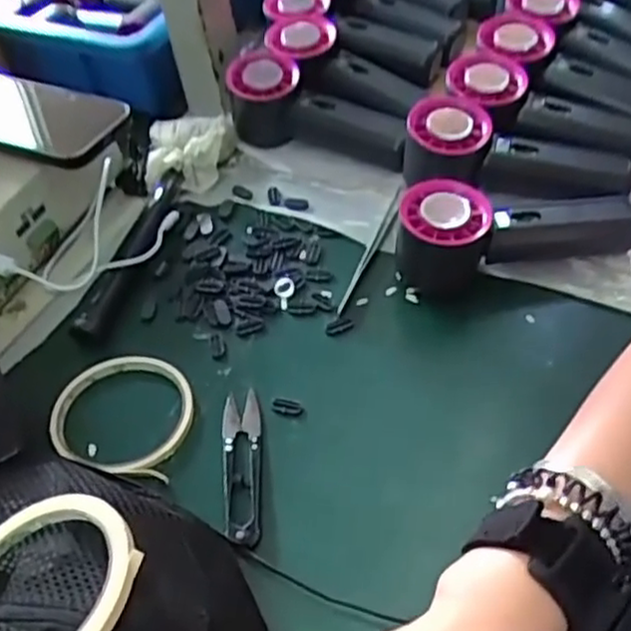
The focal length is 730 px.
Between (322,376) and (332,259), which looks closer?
(322,376)

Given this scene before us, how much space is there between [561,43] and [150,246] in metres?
0.36

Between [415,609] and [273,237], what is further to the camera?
[273,237]

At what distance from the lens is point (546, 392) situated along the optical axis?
1.466 ft

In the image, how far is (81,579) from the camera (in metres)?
0.31

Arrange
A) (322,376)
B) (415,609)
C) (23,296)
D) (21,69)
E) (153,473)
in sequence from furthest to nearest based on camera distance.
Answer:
1. (21,69)
2. (23,296)
3. (322,376)
4. (153,473)
5. (415,609)

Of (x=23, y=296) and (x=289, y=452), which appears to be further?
(x=23, y=296)

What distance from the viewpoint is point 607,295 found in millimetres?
478

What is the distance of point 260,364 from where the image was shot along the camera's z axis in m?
0.47

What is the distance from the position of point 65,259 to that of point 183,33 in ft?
0.68

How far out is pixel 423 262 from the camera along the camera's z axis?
0.49 meters

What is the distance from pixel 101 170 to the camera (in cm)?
50.8

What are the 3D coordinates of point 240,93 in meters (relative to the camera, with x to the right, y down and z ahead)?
(-0.058, -0.173, 0.581)

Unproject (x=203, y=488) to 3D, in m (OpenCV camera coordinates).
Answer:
(-0.063, 0.098, 0.405)

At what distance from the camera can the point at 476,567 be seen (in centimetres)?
29.6

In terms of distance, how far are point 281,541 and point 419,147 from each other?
0.943 ft

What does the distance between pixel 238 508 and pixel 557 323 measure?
0.23 metres

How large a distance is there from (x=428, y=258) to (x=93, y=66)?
367 mm

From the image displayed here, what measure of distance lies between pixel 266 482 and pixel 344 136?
0.961ft

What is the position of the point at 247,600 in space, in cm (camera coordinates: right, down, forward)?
(-3.4, 14.3, 35.5)

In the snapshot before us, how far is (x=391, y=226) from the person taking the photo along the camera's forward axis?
21.46 inches

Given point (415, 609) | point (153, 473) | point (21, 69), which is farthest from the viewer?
point (21, 69)

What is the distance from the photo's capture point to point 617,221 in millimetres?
481
